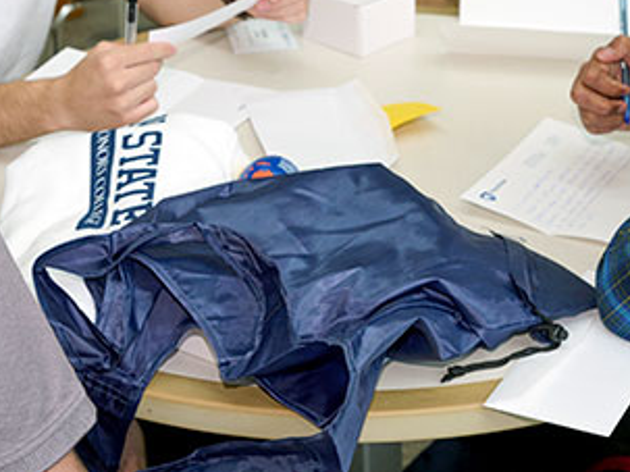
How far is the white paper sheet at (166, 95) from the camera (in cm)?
212.3
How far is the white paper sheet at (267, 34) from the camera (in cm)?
229.5
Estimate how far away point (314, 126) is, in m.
1.95
